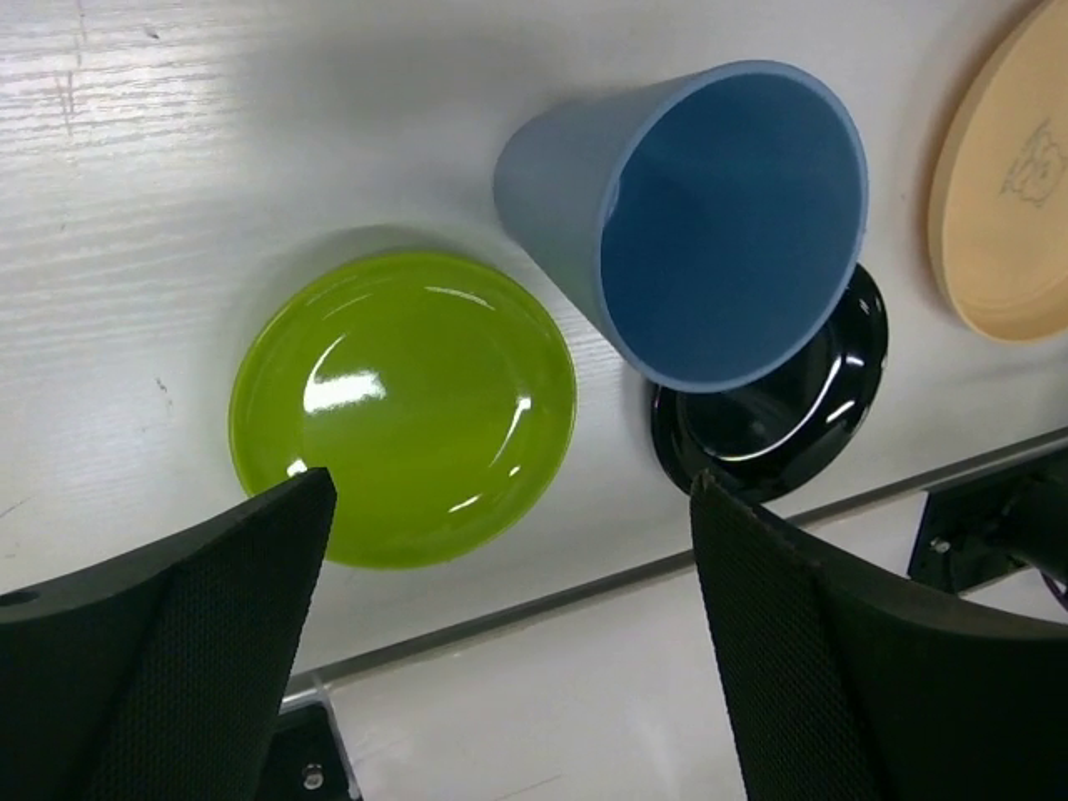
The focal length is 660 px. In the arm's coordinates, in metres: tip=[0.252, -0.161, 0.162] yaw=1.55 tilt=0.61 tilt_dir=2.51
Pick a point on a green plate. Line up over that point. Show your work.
Green plate: at (413, 374)
Going straight down, the gripper lands at: (393, 323)
Offset right in the image: about 0.006 m
Offset up in the image: about -0.024 m
Image right, in the arm's axes = (cos(yaw), sin(yaw)) = (cos(1.55), sin(1.55)) = (0.021, 1.000)
Image up, in the arm's axes = (-sin(yaw), cos(yaw)) = (-1.000, 0.021)
Move = offset right * image right + offset up * image up = 0.006 * (0.021, 1.000) + (-0.024) * (-1.000, 0.021) = (0.024, 0.005) m
New position = tip + move = (0.252, -0.161) + (0.024, 0.005) = (0.276, -0.156) m
Length of the move = sqrt(0.024^2 + 0.005^2) = 0.025 m
Lined up before moving (within 0.02 m)? 0.025 >= 0.02, so no
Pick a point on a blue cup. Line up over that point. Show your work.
Blue cup: at (691, 207)
Going straight down, the gripper lands at: (393, 323)
Offset right in the image: about 0.105 m
Offset up in the image: about 0.048 m
Image right, in the arm's axes = (cos(yaw), sin(yaw)) = (cos(1.55), sin(1.55)) = (0.021, 1.000)
Image up, in the arm's axes = (-sin(yaw), cos(yaw)) = (-1.000, 0.021)
Move = offset right * image right + offset up * image up = 0.105 * (0.021, 1.000) + 0.048 * (-1.000, 0.021) = (-0.046, 0.106) m
New position = tip + move = (0.252, -0.161) + (-0.046, 0.106) = (0.206, -0.055) m
Length of the move = sqrt((-0.046)^2 + 0.106^2) = 0.116 m
Lined up before moving (within 0.02 m)? 0.116 >= 0.02, so no
